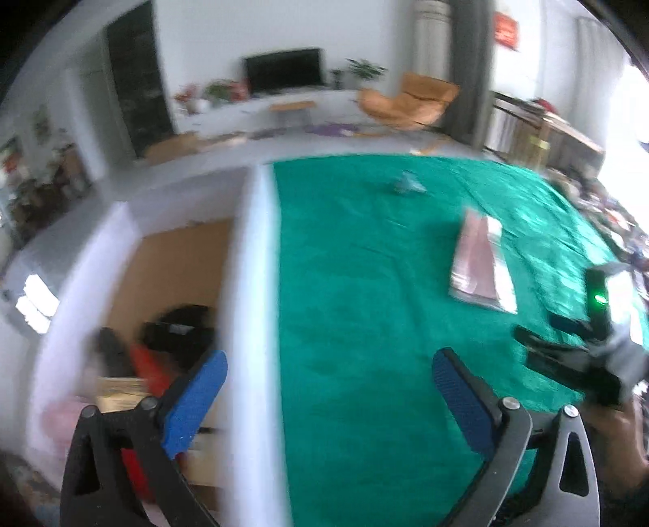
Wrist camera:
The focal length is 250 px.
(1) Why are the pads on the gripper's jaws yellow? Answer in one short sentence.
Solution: The pads on the gripper's jaws are actually blue, not yellow.
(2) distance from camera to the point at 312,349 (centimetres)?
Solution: 27.2 cm.
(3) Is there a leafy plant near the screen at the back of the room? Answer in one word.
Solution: Yes
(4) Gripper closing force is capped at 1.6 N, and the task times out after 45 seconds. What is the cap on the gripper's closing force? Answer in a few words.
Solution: 1.6 N
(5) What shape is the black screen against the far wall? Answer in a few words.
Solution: Rectangular
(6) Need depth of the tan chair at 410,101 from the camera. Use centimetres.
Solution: 165.9 cm.
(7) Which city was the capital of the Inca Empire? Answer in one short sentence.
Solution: Cusco was the capital of the Inca Empire.
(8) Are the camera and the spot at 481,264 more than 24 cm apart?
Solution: Yep.
